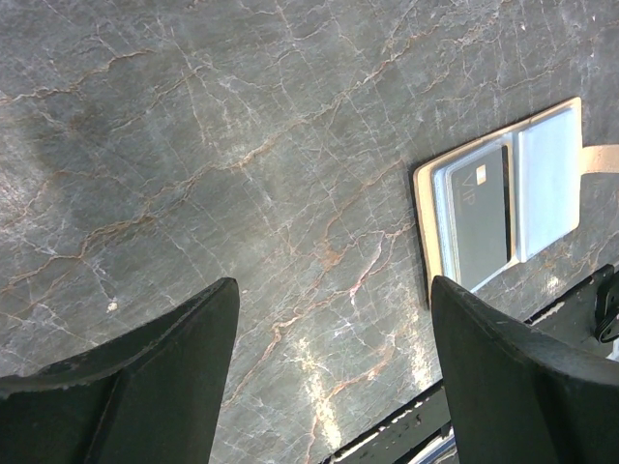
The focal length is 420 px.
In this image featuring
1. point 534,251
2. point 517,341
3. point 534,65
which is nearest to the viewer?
point 517,341

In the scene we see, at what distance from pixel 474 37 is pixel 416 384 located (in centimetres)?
22.8

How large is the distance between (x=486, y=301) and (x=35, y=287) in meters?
0.275

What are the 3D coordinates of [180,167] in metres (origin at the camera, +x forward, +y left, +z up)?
(0.179, 0.054, 0.027)

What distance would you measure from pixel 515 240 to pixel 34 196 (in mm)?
276

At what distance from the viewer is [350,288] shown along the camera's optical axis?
0.784ft

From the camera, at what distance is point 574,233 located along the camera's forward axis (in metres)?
0.332

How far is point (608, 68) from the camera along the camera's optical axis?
292 mm

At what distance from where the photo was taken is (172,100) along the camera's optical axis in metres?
0.170

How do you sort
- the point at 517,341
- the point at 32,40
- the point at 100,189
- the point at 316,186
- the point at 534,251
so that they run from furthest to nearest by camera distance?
the point at 534,251
the point at 316,186
the point at 100,189
the point at 32,40
the point at 517,341

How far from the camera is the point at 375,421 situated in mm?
283

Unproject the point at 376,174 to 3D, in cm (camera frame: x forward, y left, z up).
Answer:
(22.4, -3.7, 3.1)

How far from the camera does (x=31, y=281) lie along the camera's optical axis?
166mm

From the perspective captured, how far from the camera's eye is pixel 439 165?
0.233m

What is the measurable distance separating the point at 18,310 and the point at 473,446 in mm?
168

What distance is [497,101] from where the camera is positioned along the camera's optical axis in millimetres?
250

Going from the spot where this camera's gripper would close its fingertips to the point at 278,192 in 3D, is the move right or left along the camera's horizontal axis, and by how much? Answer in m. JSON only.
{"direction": "left", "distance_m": 0.023}

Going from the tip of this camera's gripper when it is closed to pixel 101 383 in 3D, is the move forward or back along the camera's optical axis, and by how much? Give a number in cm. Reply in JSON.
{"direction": "back", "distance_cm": 8.3}

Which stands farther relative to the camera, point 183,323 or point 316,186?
point 316,186

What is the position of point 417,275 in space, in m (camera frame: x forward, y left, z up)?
(0.260, -0.068, -0.027)

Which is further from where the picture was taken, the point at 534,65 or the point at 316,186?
the point at 534,65

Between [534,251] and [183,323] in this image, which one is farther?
[534,251]

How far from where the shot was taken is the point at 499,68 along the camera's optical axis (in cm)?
24.3

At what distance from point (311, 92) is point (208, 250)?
0.287 feet

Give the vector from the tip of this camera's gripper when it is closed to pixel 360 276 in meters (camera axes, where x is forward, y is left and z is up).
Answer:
(0.091, -0.021, -0.007)

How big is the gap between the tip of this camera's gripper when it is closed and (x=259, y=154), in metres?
0.076

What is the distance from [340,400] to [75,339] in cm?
15.5
